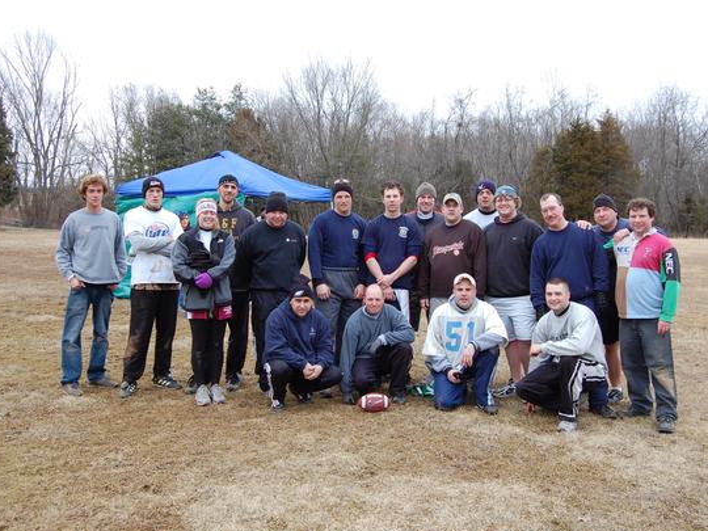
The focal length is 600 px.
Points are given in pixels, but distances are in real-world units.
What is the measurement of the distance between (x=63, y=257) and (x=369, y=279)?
8.63 feet

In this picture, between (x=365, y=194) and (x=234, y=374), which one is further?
(x=365, y=194)

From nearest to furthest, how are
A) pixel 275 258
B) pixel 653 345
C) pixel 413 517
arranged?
pixel 413 517
pixel 653 345
pixel 275 258

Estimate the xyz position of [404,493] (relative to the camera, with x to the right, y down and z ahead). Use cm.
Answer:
(27, 123, 322)

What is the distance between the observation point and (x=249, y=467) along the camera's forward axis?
3.59m

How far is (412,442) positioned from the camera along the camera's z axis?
13.1 ft

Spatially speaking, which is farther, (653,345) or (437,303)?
(437,303)

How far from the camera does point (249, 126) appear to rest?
31082 millimetres

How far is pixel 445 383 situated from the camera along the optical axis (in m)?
4.77

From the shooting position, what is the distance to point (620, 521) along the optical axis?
2939 millimetres

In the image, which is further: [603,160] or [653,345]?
[603,160]

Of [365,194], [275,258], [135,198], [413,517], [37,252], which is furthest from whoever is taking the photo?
[365,194]

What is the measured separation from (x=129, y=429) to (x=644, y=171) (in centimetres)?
4983

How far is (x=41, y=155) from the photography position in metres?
44.4

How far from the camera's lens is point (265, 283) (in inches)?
203

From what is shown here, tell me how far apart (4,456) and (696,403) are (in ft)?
16.9

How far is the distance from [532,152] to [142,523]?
42392mm

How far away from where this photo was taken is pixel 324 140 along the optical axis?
3239 centimetres

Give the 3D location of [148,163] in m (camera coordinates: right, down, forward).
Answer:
(-10.56, -5.27, 30.77)

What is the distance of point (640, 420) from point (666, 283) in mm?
1054

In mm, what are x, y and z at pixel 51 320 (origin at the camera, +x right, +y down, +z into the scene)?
(-4373, 796, 8680)

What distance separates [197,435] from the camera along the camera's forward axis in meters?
4.15

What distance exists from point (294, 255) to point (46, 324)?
503cm
